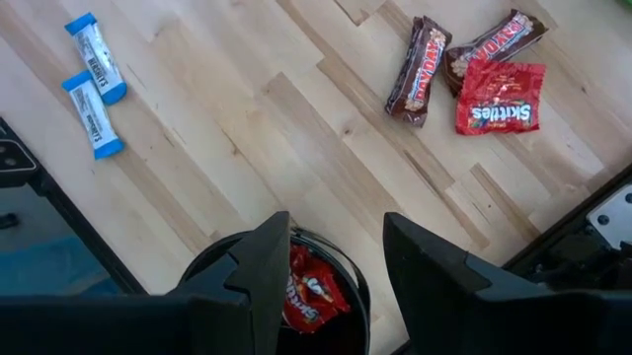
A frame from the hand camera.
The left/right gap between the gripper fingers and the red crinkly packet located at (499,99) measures 165 mm to the right.
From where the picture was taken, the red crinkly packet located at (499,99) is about 305 mm away.
